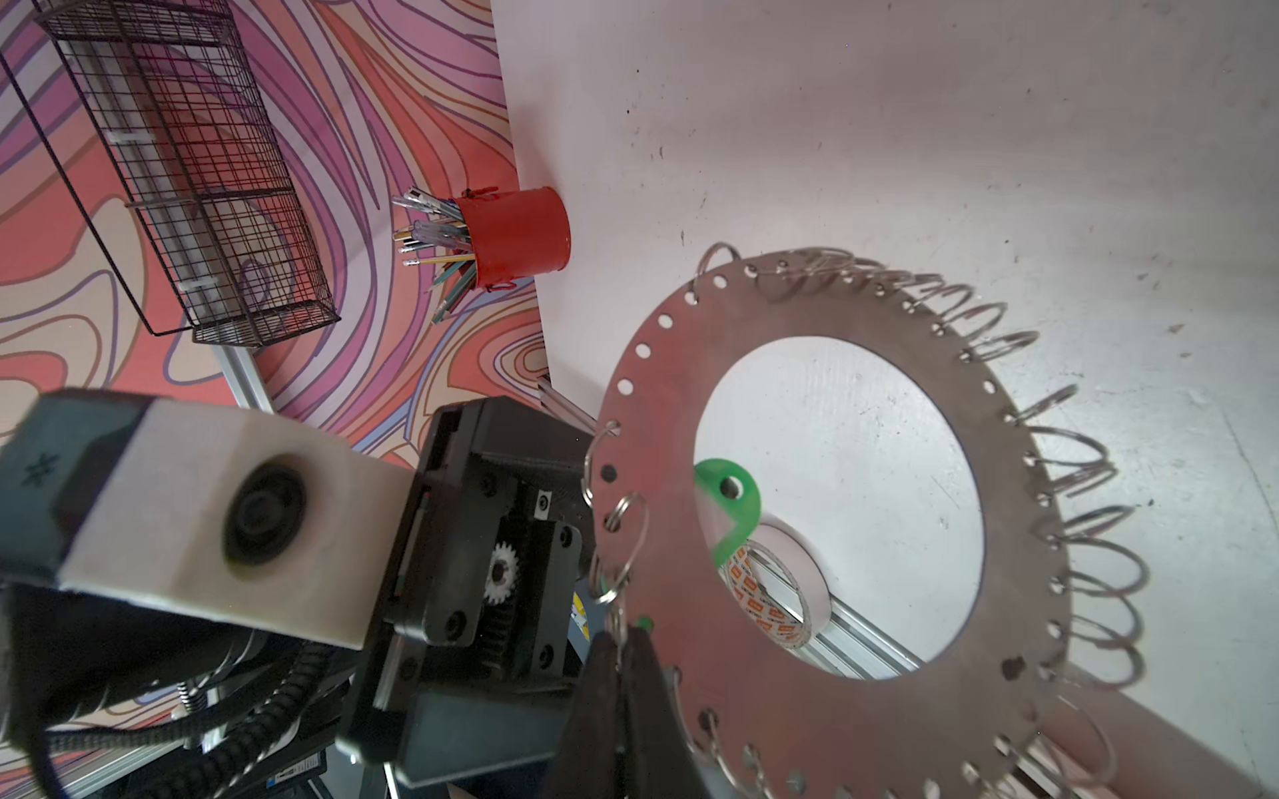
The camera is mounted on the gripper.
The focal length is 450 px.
Toward the green tag near (721, 478): must the red pen cup near (517, 223) shift left or right in the frame?
=> Right.
Does the red pen cup near (517, 223) measure over 7 centimetres across? Write 1 for yes and 0 for no.
=> 1
Vertically in the frame, which direction is the green tag near (721, 478) from the red pen cup near (517, 223): down or up?
=> Down.
Does moving the red pen cup near (517, 223) to where the green tag near (721, 478) is mean moving it farther from the camera or closer to the camera?
=> Closer.
